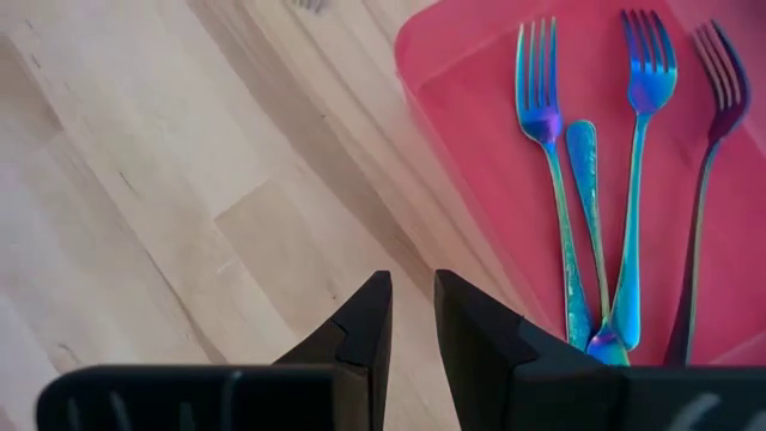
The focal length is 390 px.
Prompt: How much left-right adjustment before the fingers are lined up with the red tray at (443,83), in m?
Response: Right: 0.027 m

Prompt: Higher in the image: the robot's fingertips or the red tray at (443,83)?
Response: The red tray at (443,83)

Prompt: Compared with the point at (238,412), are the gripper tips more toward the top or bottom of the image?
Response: Top

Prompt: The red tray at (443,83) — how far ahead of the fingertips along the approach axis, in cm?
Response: Approx. 15.5 cm

